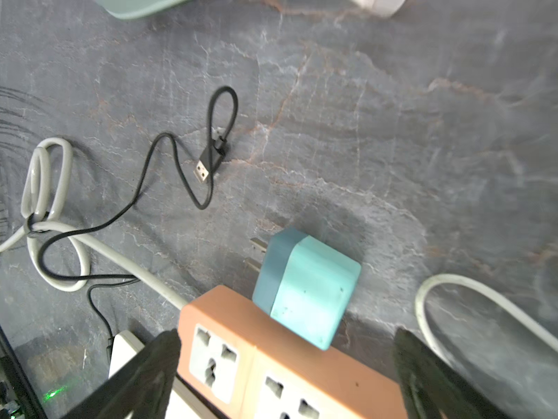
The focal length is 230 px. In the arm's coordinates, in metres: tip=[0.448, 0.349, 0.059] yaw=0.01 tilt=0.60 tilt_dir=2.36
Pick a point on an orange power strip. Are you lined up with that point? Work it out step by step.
Orange power strip: at (253, 367)
Going straight down, the gripper lands at: (307, 319)
Gap right in the image ~ -0.029 m
Gap up in the image ~ -0.030 m
Image right, in the arm's axes = (cos(yaw), sin(yaw)) = (cos(0.01), sin(0.01)) = (1.000, 0.010)
Image up, in the arm's axes = (-sin(yaw), cos(yaw)) = (-0.010, 1.000)
Move = gap right * image right + gap up * image up = -0.029 * (1.000, 0.010) + (-0.030) * (-0.010, 1.000) = (-0.029, -0.030) m
Target = tip + move = (0.448, 0.349) + (-0.029, -0.030) = (0.419, 0.319) m
Length of the move = sqrt((-0.029)**2 + (-0.030)**2) = 0.042 m
Lined up (within 0.02 m)? 0.042 >= 0.02, so no
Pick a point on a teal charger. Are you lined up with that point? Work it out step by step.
Teal charger: at (306, 282)
Going straight down, the gripper lands at: (307, 319)
Gap right in the image ~ -0.001 m
Gap up in the image ~ 0.017 m
Image right, in the arm's axes = (cos(yaw), sin(yaw)) = (cos(0.01), sin(0.01)) = (1.000, 0.010)
Image up, in the arm's axes = (-sin(yaw), cos(yaw)) = (-0.010, 1.000)
Move = gap right * image right + gap up * image up = -0.001 * (1.000, 0.010) + 0.017 * (-0.010, 1.000) = (-0.001, 0.017) m
Target = tip + move = (0.448, 0.349) + (-0.001, 0.017) = (0.447, 0.366) m
Length of the move = sqrt((-0.001)**2 + 0.017**2) = 0.017 m
Lined up (within 0.02 m)? 0.017 < 0.02, so yes
